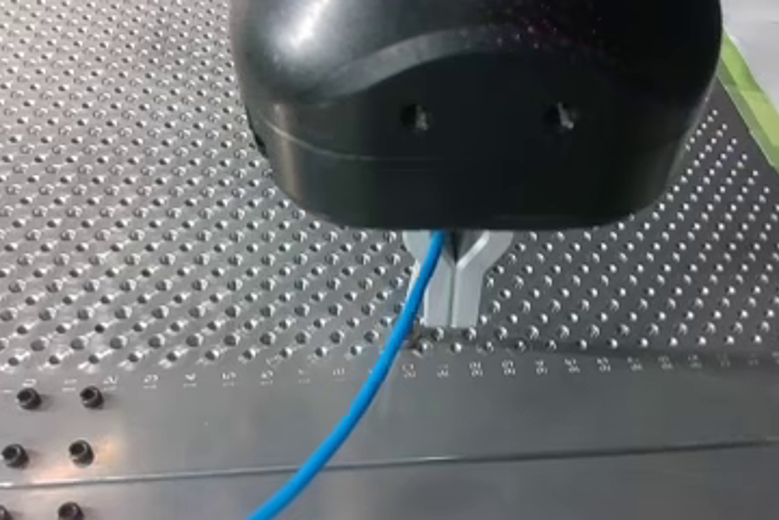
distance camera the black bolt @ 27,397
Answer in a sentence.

The black bolt @ 27,397 lies at roughly 0.334 metres from the camera.

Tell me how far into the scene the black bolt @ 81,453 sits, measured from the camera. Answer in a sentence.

In this image, the depth of the black bolt @ 81,453 is roughly 0.321 metres.

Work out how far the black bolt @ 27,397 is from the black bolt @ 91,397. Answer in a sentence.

The black bolt @ 27,397 and the black bolt @ 91,397 are 0.032 metres apart.

